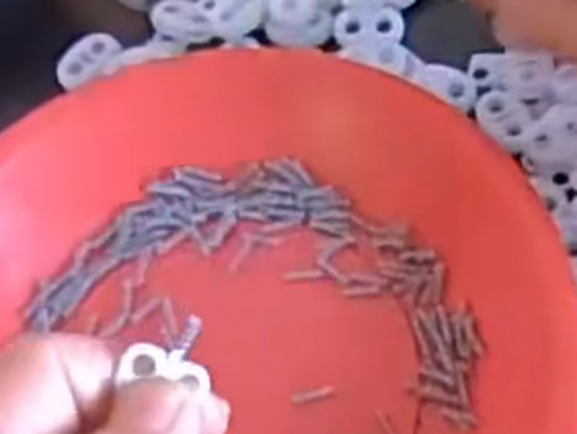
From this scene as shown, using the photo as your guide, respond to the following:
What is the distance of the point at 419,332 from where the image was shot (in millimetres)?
353

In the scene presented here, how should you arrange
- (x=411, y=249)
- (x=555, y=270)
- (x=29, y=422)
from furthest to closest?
(x=411, y=249)
(x=555, y=270)
(x=29, y=422)

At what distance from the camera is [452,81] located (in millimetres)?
387

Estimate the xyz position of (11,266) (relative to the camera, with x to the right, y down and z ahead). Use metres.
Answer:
(-0.081, 0.015, 0.381)

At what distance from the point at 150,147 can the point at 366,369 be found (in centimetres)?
10.0

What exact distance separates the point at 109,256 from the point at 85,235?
0.41 inches

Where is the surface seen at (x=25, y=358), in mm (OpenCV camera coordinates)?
(-51, 28, 254)

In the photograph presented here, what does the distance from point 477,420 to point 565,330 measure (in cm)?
3.6

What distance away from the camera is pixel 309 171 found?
38.0cm

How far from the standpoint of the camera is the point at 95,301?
1.239 feet

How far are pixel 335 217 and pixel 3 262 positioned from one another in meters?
0.099

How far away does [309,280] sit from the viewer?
36.7 cm

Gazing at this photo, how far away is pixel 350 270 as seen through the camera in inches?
14.38

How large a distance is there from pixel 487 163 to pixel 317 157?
0.057m

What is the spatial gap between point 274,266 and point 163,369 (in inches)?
4.48

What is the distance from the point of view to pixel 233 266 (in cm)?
37.3

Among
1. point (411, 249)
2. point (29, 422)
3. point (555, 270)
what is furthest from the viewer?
point (411, 249)

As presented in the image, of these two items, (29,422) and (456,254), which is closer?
(29,422)

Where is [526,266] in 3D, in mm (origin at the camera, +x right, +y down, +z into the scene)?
(65, 14, 334)

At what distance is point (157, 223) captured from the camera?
385 millimetres

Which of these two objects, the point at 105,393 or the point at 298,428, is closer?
the point at 105,393

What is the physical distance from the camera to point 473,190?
0.351 metres

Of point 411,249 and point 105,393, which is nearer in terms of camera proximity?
point 105,393
